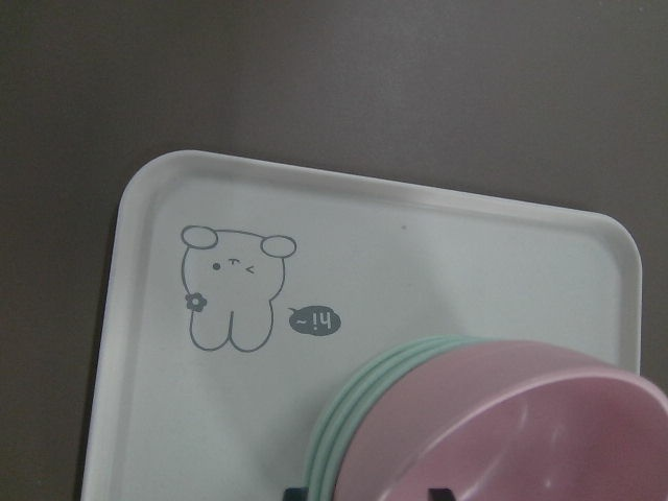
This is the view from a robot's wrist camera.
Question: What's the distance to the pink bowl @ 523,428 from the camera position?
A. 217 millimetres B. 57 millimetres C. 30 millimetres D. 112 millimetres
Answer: A

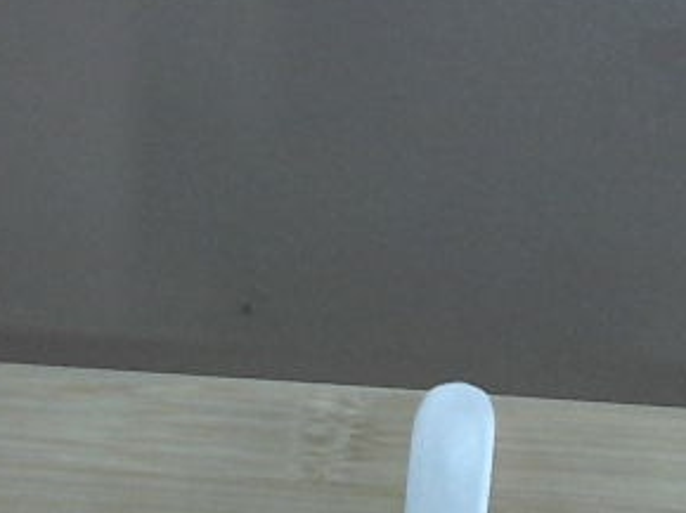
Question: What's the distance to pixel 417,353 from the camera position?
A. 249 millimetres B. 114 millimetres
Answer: A

